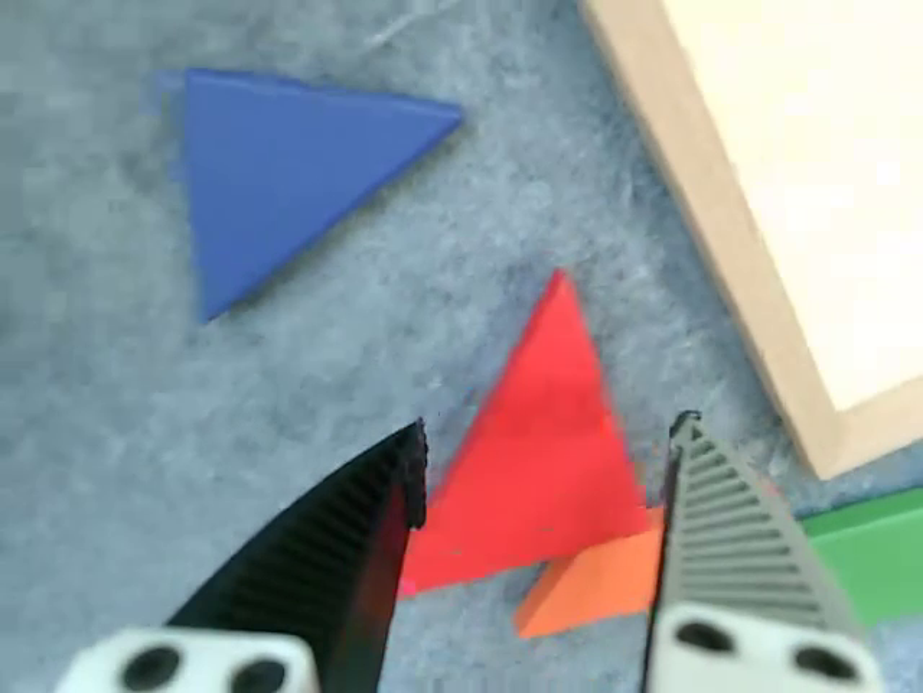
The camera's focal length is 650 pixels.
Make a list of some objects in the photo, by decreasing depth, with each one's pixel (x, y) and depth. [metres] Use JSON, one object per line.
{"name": "orange block", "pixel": [616, 576], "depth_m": 0.164}
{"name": "green block", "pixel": [874, 547], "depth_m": 0.158}
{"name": "red triangle block", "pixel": [544, 471], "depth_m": 0.148}
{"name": "wooden tray", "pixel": [788, 134], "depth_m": 0.120}
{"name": "blue triangle block", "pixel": [271, 163], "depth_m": 0.112}

